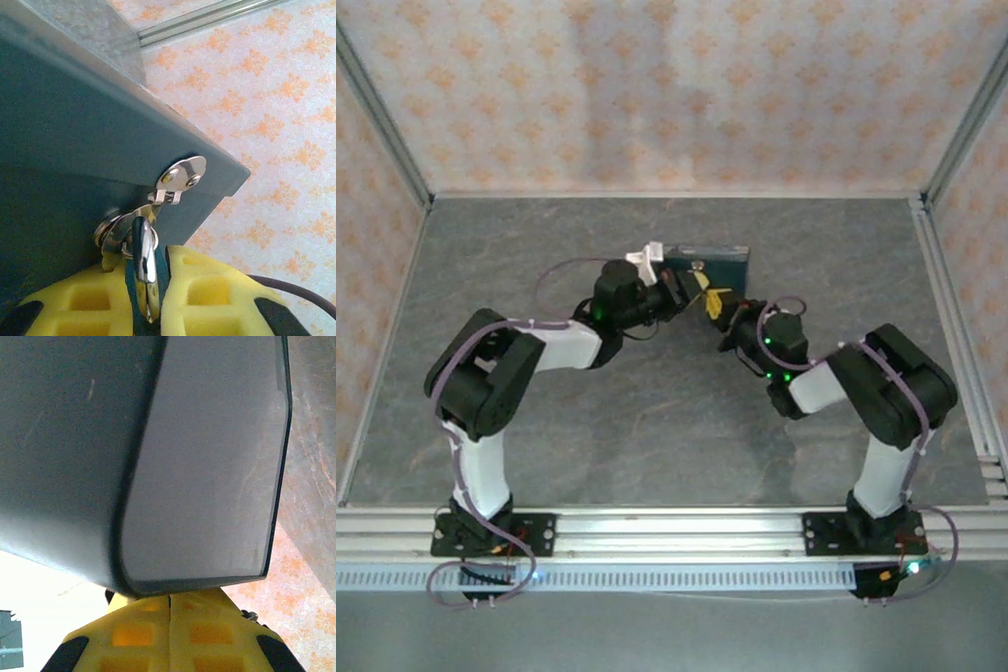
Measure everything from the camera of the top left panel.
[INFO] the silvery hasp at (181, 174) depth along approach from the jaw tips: 0.7 cm
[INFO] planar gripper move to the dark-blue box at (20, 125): left 2.0 cm, up 5.6 cm
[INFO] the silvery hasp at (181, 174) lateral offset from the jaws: right 0.9 cm
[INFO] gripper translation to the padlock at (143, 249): left 0.1 cm, up 2.1 cm, back 1.5 cm
